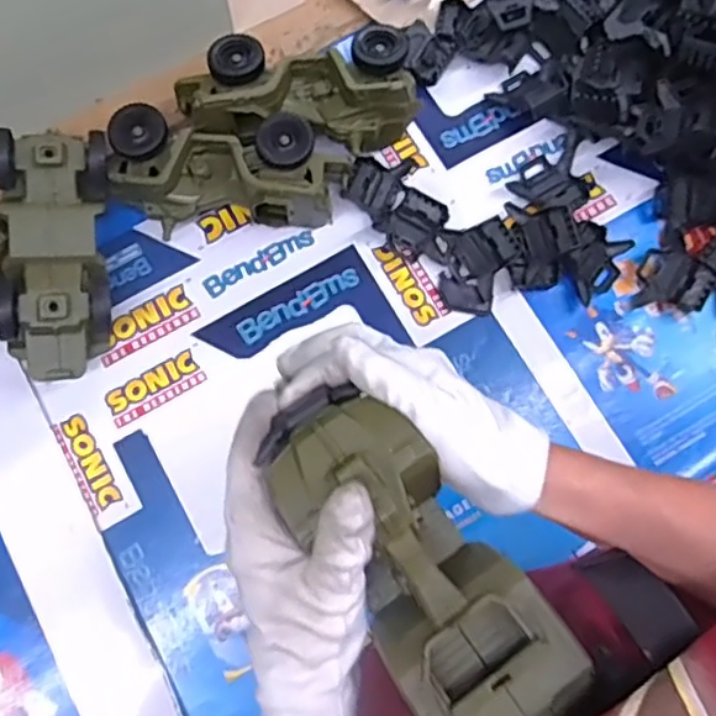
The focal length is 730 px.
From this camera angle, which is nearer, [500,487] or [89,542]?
[500,487]

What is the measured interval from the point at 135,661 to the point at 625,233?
515 mm

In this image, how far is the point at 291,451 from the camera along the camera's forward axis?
0.37 m

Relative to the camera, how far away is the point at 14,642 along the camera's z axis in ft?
1.78

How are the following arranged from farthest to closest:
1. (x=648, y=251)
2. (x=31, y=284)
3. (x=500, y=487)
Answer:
(x=648, y=251)
(x=31, y=284)
(x=500, y=487)

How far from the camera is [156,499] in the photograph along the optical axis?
22.20 inches

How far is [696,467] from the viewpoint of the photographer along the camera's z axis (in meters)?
0.59

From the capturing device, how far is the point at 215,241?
0.60 meters

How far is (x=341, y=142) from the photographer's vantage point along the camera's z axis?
0.57 metres

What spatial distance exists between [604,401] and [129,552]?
1.260 ft

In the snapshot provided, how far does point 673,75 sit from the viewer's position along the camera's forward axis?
0.56 meters

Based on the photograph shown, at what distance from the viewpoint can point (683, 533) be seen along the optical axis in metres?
0.38

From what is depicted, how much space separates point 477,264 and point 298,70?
0.695 ft

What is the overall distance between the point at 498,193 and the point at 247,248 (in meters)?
0.21

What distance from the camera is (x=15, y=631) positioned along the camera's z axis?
54.5 centimetres

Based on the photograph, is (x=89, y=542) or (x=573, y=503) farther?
(x=89, y=542)

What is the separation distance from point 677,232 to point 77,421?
49.7 cm

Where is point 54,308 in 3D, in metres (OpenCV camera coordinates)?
(-0.220, -0.036, 0.513)

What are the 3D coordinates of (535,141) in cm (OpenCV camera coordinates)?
(15.4, -19.0, 63.3)

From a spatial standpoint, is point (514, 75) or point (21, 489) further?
point (514, 75)

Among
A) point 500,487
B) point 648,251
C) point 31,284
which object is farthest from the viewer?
point 648,251

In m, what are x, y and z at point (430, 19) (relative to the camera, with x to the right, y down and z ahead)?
(0.065, -0.303, 0.631)

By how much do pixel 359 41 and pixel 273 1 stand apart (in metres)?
0.14
